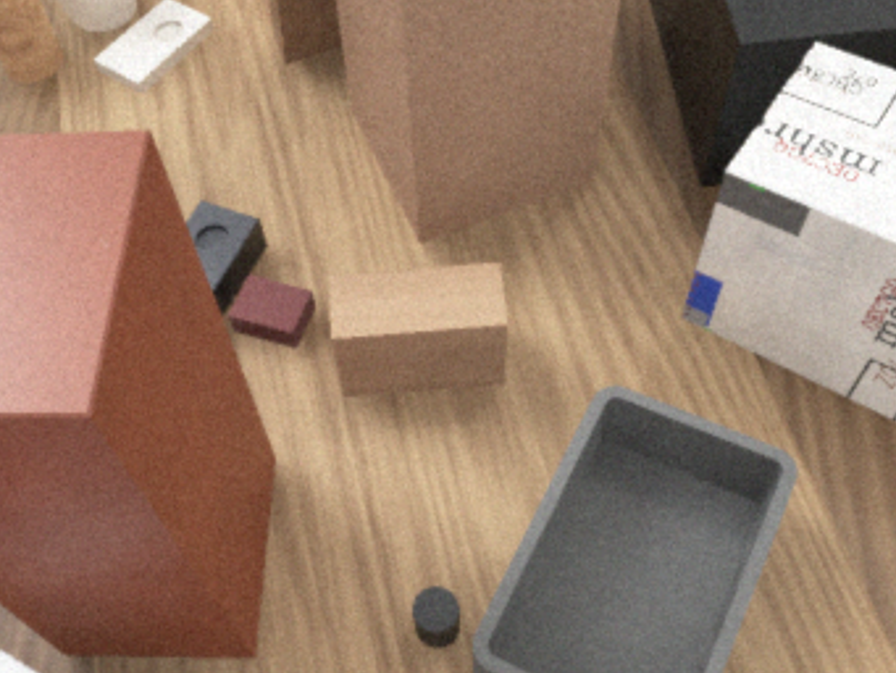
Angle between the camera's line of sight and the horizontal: 57°
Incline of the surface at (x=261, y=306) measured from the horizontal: 0°
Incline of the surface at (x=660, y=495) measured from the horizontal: 0°
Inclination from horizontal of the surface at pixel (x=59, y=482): 90°
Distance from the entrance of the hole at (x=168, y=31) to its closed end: 3 mm
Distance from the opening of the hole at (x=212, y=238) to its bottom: 3 mm
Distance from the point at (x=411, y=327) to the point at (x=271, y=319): 80 mm
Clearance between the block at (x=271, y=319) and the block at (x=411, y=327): 18 mm
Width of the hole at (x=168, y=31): 18 mm
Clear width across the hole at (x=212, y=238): 16 mm
